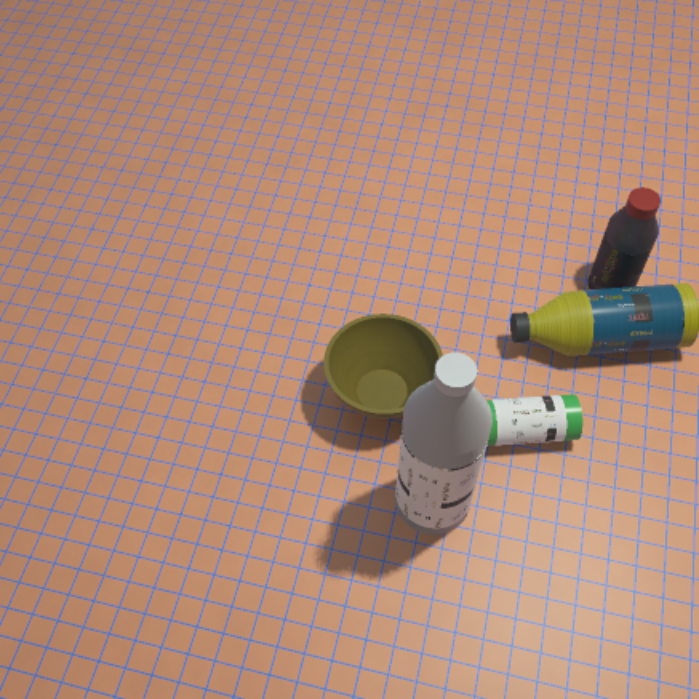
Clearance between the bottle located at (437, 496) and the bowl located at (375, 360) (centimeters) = 3.3
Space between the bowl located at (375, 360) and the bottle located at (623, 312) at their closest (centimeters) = 8.5
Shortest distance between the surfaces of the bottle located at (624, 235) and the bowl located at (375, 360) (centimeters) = 20.4
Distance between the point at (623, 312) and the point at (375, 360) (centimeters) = 24.6
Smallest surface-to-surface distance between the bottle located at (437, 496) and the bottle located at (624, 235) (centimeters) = 26.8
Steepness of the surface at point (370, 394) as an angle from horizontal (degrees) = 0
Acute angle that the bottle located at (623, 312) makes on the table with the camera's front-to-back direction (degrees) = 85
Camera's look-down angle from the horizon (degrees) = 56
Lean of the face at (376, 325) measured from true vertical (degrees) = 20
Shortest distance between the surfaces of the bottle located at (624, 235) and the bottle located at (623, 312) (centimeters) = 1.3
